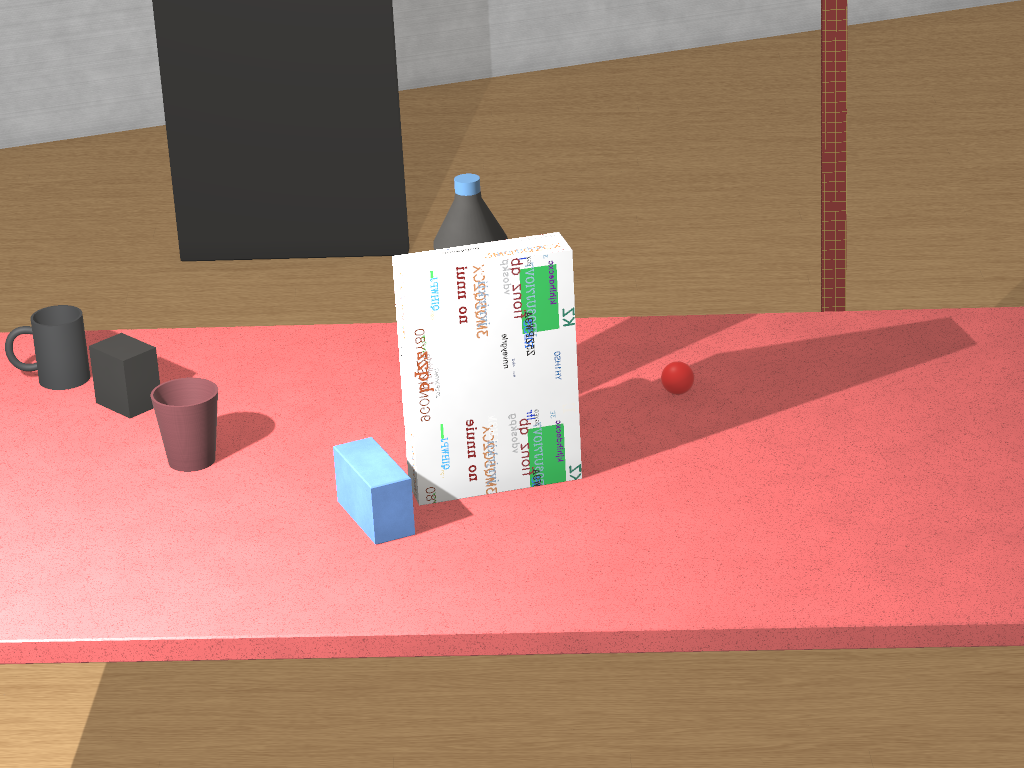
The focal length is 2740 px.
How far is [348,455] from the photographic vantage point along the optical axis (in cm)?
309.9

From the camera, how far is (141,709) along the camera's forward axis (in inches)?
167.30

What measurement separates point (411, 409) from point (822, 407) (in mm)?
538

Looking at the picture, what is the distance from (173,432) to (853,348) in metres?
0.870

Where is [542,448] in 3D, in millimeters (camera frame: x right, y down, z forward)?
(35, 74, 3147)

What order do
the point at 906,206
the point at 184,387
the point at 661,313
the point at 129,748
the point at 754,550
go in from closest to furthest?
1. the point at 754,550
2. the point at 184,387
3. the point at 129,748
4. the point at 661,313
5. the point at 906,206

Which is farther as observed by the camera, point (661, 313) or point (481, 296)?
point (661, 313)

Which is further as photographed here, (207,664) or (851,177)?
(851,177)

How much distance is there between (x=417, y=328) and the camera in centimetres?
304.4

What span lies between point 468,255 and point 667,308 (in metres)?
2.494

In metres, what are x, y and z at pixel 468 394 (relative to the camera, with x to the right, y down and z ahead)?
(-0.049, 0.012, 3.094)

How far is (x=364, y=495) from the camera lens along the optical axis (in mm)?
3054

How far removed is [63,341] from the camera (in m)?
3.437

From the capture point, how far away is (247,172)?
5761mm

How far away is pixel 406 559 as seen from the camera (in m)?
3.026

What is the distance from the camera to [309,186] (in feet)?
18.925

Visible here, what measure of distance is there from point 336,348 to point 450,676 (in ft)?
3.010
